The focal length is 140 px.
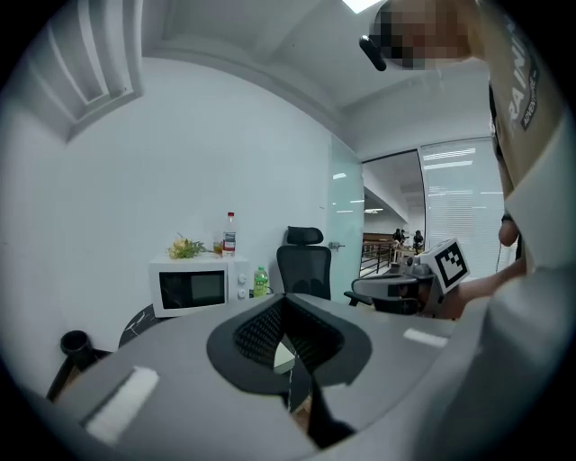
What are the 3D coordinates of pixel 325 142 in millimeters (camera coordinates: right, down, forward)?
(491, -1088, 1516)

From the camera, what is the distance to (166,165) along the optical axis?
2.073ft

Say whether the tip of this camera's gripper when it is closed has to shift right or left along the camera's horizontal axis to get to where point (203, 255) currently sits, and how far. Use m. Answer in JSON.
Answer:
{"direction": "left", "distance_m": 0.423}

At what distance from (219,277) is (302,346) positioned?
57.1cm

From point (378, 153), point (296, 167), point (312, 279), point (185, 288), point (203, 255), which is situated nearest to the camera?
point (185, 288)

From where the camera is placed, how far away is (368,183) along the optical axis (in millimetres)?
2618

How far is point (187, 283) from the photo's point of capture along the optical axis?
46.1cm

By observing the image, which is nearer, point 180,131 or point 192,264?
point 192,264

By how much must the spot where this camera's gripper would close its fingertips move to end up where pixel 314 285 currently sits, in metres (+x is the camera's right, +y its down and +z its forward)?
(0.222, 0.419, 0.943)

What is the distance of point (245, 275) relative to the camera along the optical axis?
60.5cm

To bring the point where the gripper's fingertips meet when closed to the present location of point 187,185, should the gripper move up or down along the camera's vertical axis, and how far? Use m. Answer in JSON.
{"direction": "up", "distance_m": 0.323}

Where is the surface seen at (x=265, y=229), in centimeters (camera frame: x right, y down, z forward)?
(-17.0, 0.5, 106.2)

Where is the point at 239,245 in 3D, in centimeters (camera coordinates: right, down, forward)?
(-33.6, 12.1, 94.4)

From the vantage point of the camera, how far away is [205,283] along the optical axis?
0.507 m

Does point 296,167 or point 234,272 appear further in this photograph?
point 296,167

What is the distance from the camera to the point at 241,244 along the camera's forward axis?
0.951 m

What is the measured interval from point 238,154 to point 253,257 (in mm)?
786

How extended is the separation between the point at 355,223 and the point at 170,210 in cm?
206.0

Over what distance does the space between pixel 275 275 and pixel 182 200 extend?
2.968 feet

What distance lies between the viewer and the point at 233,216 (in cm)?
66.1

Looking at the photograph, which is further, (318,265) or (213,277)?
(318,265)

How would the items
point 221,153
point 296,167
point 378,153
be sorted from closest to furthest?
1. point 221,153
2. point 296,167
3. point 378,153

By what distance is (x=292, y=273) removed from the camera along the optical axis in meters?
0.998

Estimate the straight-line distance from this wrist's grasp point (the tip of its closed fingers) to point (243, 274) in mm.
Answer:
561

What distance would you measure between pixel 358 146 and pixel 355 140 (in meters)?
0.146

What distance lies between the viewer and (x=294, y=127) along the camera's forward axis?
4.025ft

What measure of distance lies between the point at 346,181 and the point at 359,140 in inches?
39.61
